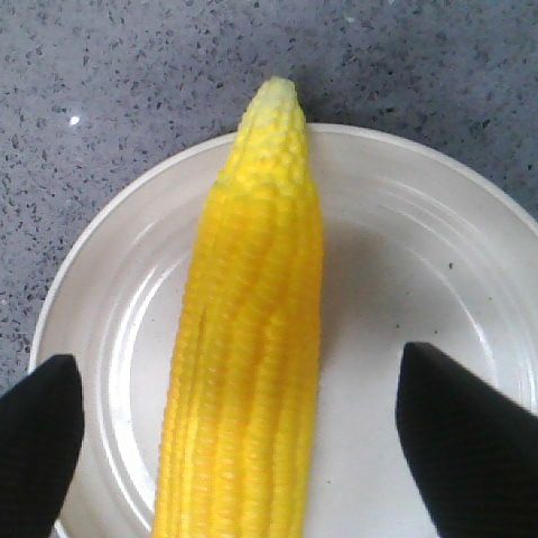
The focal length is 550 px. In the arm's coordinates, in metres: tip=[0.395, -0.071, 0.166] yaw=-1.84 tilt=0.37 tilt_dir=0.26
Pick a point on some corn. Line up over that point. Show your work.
Corn: at (238, 428)
Where the gripper would land: (261, 344)
Offset right in the image ≈ -0.006 m
Offset up in the image ≈ -0.023 m
Image right, in the arm's axes = (cos(yaw), sin(yaw)) = (cos(-1.84), sin(-1.84)) = (-0.266, -0.964)
Image up, in the arm's axes = (-sin(yaw), cos(yaw)) = (0.964, -0.266)
Move = offset right × image right + offset up × image up = -0.006 × (-0.266, -0.964) + (-0.023) × (0.964, -0.266) = (-0.021, 0.012) m
Goal = tip + move = (0.395, -0.071) + (-0.021, 0.012) = (0.374, -0.059) m
Length of the move = √((-0.021)² + 0.012²) = 0.024 m
Lined up before the move (within 0.02 m)? 0.024 ≥ 0.02, so no
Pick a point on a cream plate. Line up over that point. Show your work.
Cream plate: at (437, 260)
Where the gripper would land: (261, 344)
Offset right in the image ≈ 0.056 m
Offset up in the image ≈ 0.022 m
Image right, in the arm's axes = (cos(yaw), sin(yaw)) = (cos(-1.84), sin(-1.84)) = (-0.266, -0.964)
Image up, in the arm's axes = (-sin(yaw), cos(yaw)) = (0.964, -0.266)
Move = offset right × image right + offset up × image up = 0.056 × (-0.266, -0.964) + 0.022 × (0.964, -0.266) = (0.006, -0.060) m
Goal = tip + move = (0.395, -0.071) + (0.006, -0.060) = (0.401, -0.131) m
Length of the move = √(0.006² + (-0.060)²) = 0.060 m
Lined up before the move (within 0.02 m)? 0.060 ≥ 0.02, so no
